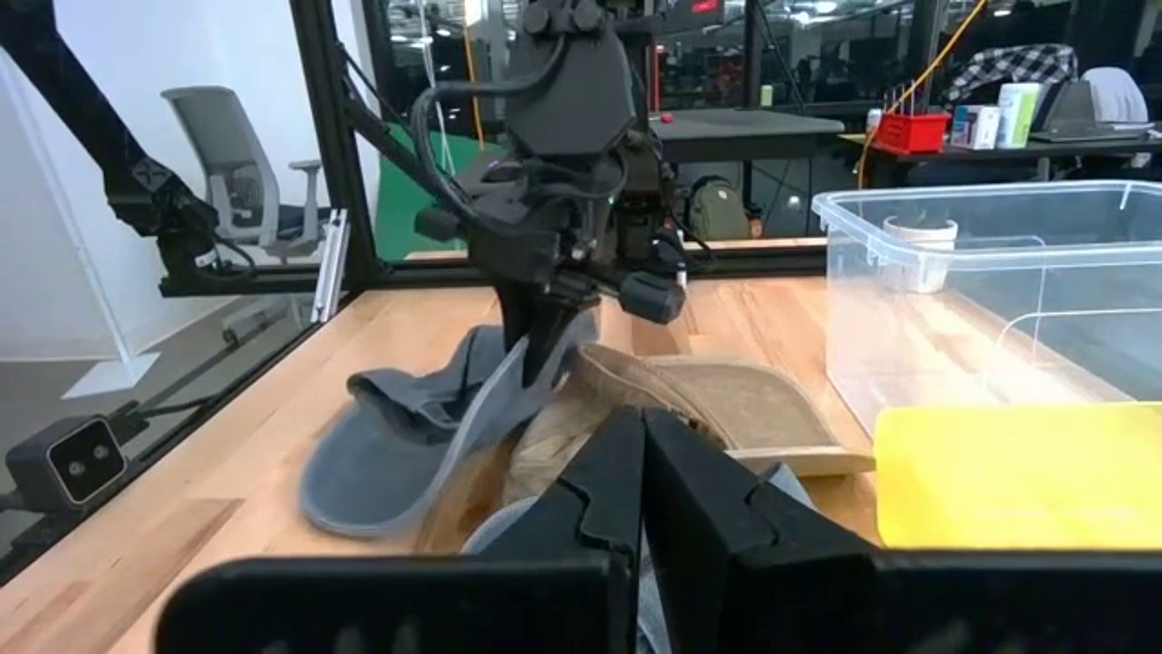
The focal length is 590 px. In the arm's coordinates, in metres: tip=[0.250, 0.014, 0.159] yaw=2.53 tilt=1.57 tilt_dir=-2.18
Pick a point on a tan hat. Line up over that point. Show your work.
Tan hat: at (736, 398)
Where the gripper would land: below the picture
Offset right in the picture ≈ 0.085 m
Offset up in the picture ≈ 0.286 m
Picture right, in the arm's axes = (cos(yaw), sin(yaw)) = (cos(2.53), sin(2.53)) = (-0.819, 0.574)
Picture up, in the arm's axes = (-sin(yaw), cos(yaw)) = (-0.574, -0.819)
Move = offset right × picture right + offset up × picture up = 0.085 × (-0.819, 0.574) + 0.286 × (-0.574, -0.819) = (-0.234, -0.185) m
Goal = tip + move = (0.250, 0.014) + (-0.234, -0.185) = (0.016, -0.171) m
Distance to move = √((-0.234)² + (-0.185)²) = 0.298 m
Lined up before moving (within 0.02 m)? 0.298 ≥ 0.02, so no
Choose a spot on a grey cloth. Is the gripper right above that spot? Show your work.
Grey cloth: at (385, 460)
Where the gripper would land: below the picture
Offset right in the picture ≈ -0.164 m
Offset up in the picture ≈ 0.255 m
Picture right, in the arm's axes = (cos(yaw), sin(yaw)) = (cos(2.53), sin(2.53)) = (-0.819, 0.574)
Picture up, in the arm's axes = (-sin(yaw), cos(yaw)) = (-0.574, -0.819)
Move = offset right × picture right + offset up × picture up = -0.164 × (-0.819, 0.574) + 0.255 × (-0.574, -0.819) = (-0.012, -0.303) m
Goal = tip + move = (0.250, 0.014) + (-0.012, -0.303) = (0.238, -0.289) m
Distance to move = √((-0.012)² + (-0.303)²) = 0.303 m
Lined up (within 0.02 m)? 0.303 ≥ 0.02, so no
